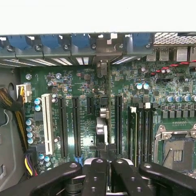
Taking depth into account, the white connector @ (47, 122) and the processor socket @ (179, 152) are 21 cm apart.
The distance between the lens and the point at (35, 123) is 23 cm.
The camera is separated from the processor socket @ (179, 152) by 25 cm.
From where the picture was taken, the white connector @ (47, 122) is about 22 cm away.
Between the point at (103, 13) and the point at (98, 38), the one lying at greater depth is the point at (98, 38).
In this image, the depth of the point at (35, 42) is roughly 12 cm.
